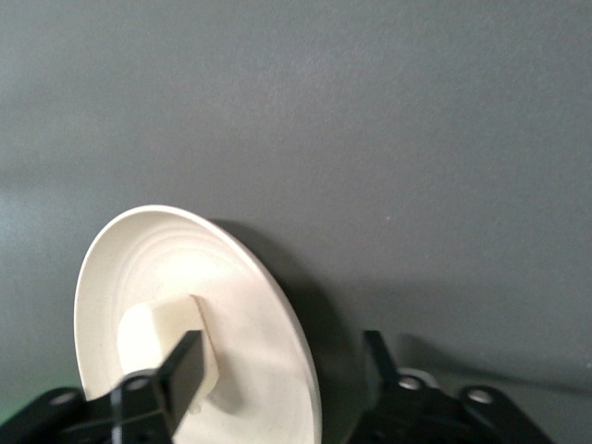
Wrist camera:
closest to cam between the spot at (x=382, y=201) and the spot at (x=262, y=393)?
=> The spot at (x=382, y=201)
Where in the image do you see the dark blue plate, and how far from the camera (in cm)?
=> Not in this picture
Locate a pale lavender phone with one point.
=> Not in the image
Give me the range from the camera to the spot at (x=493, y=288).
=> 14.4 centimeters
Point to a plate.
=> (x=275, y=315)
